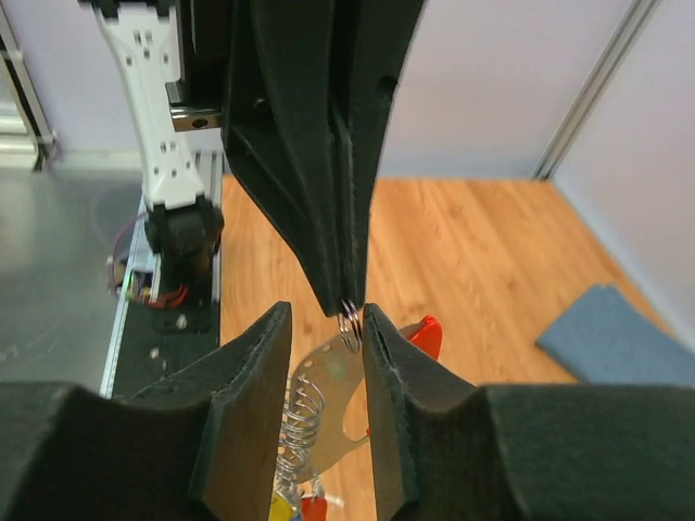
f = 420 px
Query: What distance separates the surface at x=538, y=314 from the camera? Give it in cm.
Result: 66.3 centimeters.
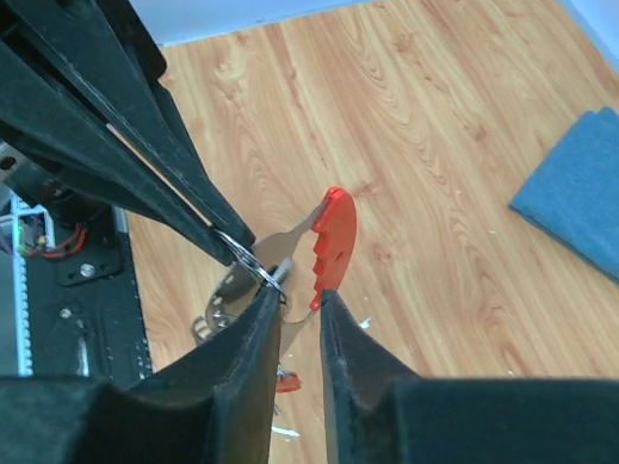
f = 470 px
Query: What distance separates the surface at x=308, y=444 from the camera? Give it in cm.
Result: 44.6 centimeters.
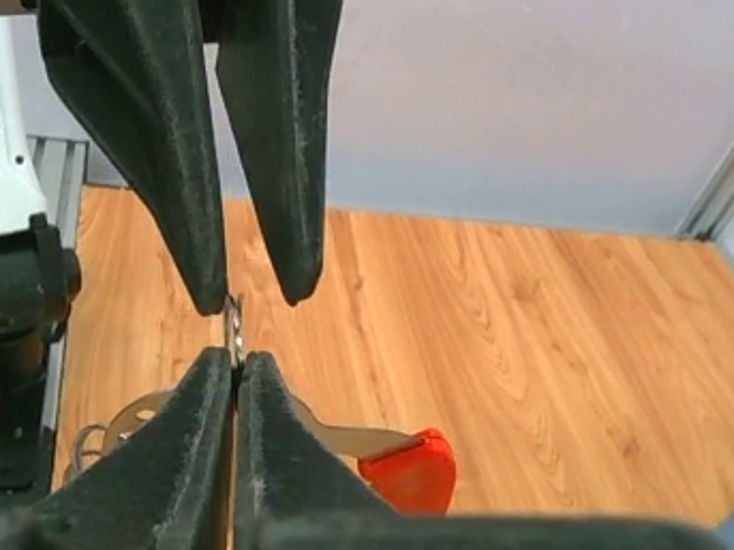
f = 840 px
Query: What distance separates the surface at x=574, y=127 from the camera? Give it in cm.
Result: 92.4 centimeters.
